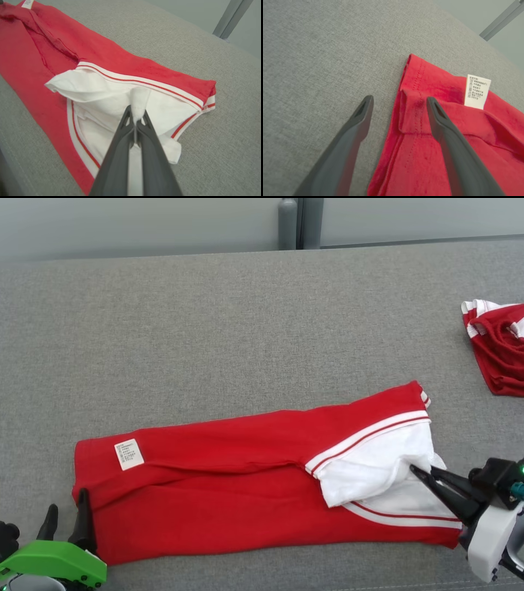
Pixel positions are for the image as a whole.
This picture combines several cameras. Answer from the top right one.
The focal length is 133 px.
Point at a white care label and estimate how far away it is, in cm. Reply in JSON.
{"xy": [477, 91], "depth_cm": 13.0}
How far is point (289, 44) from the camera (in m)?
0.112
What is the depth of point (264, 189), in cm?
7.4
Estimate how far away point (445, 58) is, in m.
0.193
